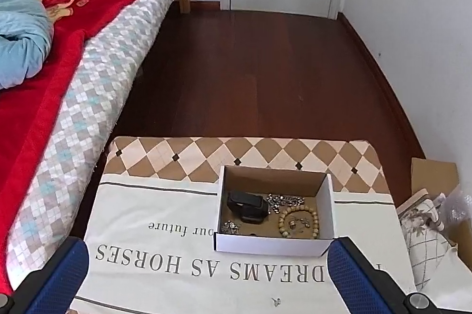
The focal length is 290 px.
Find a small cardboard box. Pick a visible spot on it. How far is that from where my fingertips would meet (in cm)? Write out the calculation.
Where the fingertips would meet: at (205, 229), depth ~ 13.1 cm
Small cardboard box: at (256, 237), depth ~ 39.2 cm
Ahead = object depth - fingertip depth = 39.2 - 13.1 = 26.1 cm
Right of the fingertips ~ 6.9 cm
Down from the fingertips ~ 8.2 cm
Straight-line distance = sqrt(ahead**2 + right**2 + down**2) = sqrt(26.1**2 + 6.9**2 + 8.2**2) = 28.2 cm
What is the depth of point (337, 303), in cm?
38.0
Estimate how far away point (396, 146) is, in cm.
117.3
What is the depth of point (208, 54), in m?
1.651
